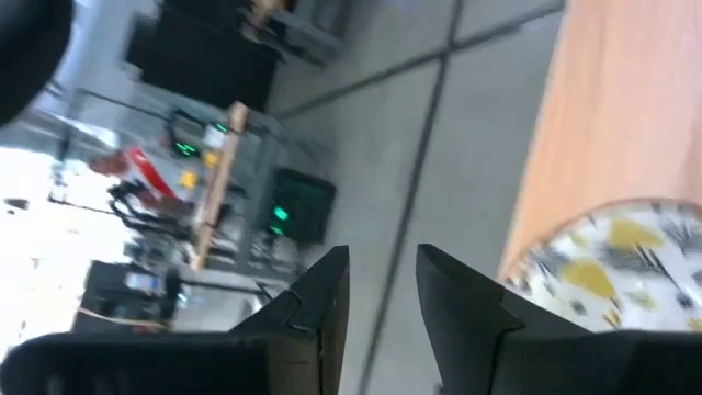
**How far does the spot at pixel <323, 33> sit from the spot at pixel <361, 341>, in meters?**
2.901

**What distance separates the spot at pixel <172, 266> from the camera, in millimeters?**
2894

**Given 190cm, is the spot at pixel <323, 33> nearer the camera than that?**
no

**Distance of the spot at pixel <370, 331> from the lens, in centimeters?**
201.3

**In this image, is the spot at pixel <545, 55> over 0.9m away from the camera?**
yes

